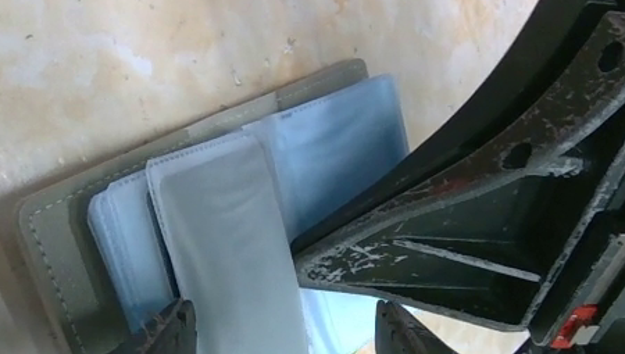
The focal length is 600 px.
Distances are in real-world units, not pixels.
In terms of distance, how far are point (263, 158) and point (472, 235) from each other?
0.231 ft

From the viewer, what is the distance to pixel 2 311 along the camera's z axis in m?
0.130

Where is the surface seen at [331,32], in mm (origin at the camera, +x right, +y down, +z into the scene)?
(7, -55, 238)

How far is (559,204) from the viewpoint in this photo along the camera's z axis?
0.180 meters

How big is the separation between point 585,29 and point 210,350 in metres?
0.135

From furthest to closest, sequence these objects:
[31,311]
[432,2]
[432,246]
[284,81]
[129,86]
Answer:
1. [432,2]
2. [284,81]
3. [432,246]
4. [129,86]
5. [31,311]

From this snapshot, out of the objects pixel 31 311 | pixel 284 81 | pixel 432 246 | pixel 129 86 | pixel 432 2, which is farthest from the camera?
pixel 432 2

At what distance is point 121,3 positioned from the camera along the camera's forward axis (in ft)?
0.532

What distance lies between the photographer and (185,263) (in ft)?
0.502

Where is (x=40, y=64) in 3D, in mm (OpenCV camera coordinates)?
(-65, -27, 143)

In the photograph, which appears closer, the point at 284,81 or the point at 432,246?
the point at 432,246

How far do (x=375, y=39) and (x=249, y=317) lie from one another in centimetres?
14.2

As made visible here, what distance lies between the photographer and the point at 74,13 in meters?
0.151

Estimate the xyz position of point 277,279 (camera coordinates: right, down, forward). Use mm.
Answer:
(-11, 32, 185)

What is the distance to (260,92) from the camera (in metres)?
0.203

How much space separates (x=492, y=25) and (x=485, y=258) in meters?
0.217

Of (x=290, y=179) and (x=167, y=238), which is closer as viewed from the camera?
(x=167, y=238)

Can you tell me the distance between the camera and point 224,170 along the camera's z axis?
0.552ft

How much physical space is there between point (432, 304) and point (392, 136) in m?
0.072

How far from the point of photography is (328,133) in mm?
212

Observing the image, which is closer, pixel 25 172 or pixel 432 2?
pixel 25 172

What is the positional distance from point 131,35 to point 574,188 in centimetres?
13.1

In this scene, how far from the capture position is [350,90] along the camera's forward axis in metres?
0.222
